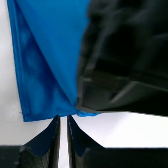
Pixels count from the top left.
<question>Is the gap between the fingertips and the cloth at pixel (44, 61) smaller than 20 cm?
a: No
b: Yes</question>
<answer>b</answer>
